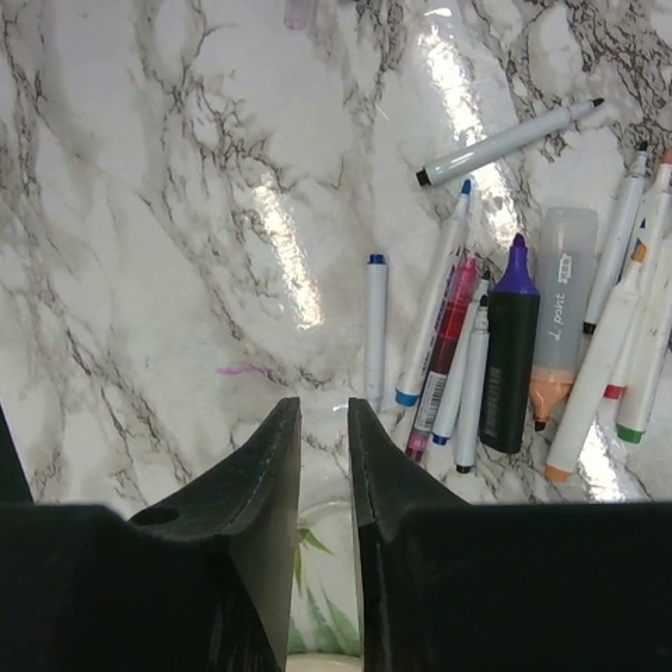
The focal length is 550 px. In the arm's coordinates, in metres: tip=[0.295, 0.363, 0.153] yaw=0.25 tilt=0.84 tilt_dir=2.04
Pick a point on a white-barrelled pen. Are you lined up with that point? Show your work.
White-barrelled pen: at (478, 346)
Going straight down, the gripper lands at: (396, 363)
Error right in the image: about 0.041 m
Error up in the image: about 0.010 m
Image right, in the arm's axes = (cos(yaw), sin(yaw)) = (cos(0.25), sin(0.25)) = (0.969, 0.247)
Image up, in the arm's axes = (-sin(yaw), cos(yaw)) = (-0.247, 0.969)
Move = error right * image right + error up * image up = 0.041 * (0.969, 0.247) + 0.010 * (-0.247, 0.969) = (0.037, 0.020) m
Target = tip + move = (0.295, 0.363) + (0.037, 0.020) = (0.332, 0.383) m
Length of the move = sqrt(0.037^2 + 0.020^2) = 0.042 m
Lined up (within 0.02 m)? 0.042 >= 0.02, so no
